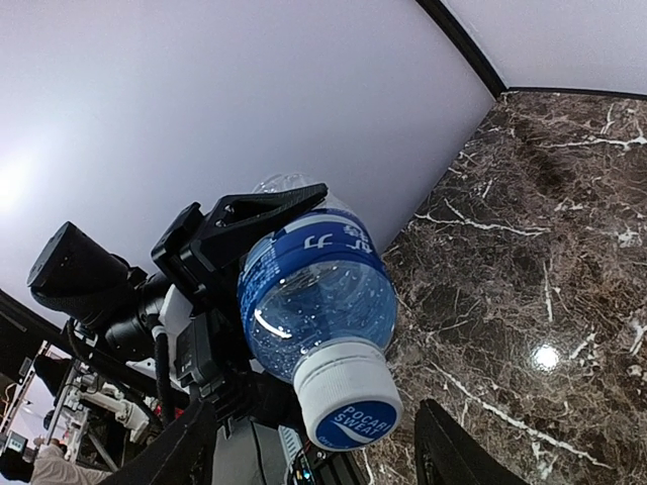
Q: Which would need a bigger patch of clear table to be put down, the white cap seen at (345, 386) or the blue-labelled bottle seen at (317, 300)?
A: The blue-labelled bottle.
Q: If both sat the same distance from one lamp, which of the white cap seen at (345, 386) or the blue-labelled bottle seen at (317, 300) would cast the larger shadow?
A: The blue-labelled bottle.
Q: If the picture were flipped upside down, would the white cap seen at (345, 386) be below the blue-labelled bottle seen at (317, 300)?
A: No.
